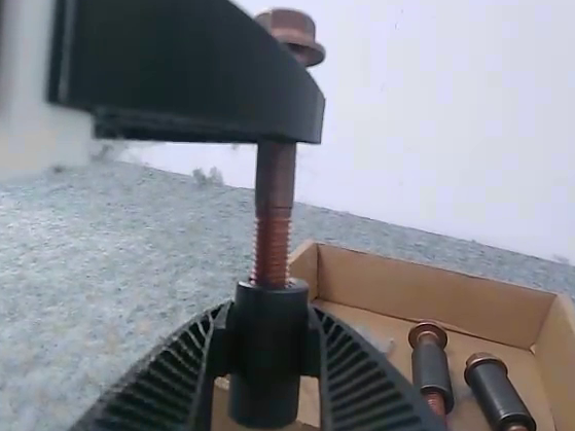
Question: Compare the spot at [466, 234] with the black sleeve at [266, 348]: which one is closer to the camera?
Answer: Pretty sure it's the black sleeve at [266, 348].

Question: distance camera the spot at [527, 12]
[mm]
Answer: It's 353 millimetres away.

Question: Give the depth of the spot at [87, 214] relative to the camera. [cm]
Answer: I'd estimate 46 centimetres.

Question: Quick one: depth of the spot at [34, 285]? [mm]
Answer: Depth: 334 millimetres.

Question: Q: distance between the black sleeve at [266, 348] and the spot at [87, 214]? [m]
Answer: My estimate is 0.40 metres.

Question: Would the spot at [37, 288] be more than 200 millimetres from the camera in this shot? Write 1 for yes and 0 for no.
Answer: 1

